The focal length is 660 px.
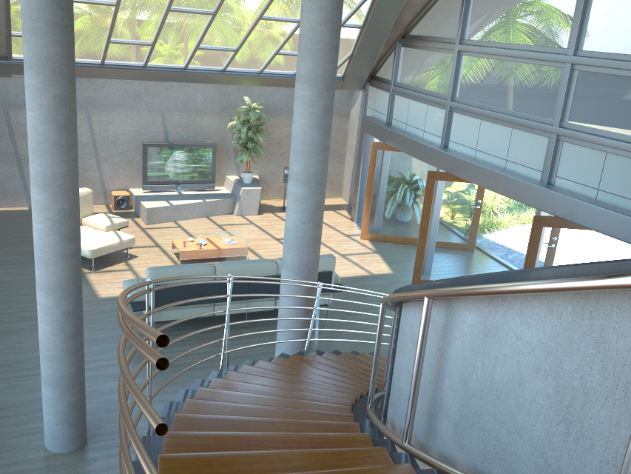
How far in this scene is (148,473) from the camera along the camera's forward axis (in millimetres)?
1148

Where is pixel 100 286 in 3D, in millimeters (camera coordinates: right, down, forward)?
(-3244, 745, 9893)

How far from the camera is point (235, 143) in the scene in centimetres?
1404

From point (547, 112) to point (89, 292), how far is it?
6.91 metres

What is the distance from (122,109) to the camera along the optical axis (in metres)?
13.6

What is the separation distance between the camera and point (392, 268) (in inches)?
464

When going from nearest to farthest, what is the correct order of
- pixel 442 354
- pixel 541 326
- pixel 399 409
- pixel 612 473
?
pixel 612 473
pixel 541 326
pixel 442 354
pixel 399 409

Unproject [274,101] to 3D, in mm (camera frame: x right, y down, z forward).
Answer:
(-936, -3064, 14886)

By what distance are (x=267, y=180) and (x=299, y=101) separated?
935 centimetres

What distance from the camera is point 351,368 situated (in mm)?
6299

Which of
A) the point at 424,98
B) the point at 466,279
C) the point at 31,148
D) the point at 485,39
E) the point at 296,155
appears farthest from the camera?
the point at 424,98

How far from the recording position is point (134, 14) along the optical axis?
10.4 m

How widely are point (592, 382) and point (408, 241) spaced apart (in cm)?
1136

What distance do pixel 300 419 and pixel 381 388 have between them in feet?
8.00

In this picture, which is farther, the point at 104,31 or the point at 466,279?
the point at 104,31

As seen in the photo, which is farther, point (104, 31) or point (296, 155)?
point (104, 31)

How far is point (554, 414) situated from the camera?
2.04m

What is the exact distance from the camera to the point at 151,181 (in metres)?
13.9

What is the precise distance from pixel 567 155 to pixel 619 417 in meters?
7.20

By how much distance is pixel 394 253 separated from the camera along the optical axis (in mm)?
12593

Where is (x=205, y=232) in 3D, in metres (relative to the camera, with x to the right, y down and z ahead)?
(-2.16, -0.09, 12.84)

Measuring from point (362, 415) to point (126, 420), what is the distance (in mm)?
2679

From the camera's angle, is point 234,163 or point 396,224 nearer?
point 396,224
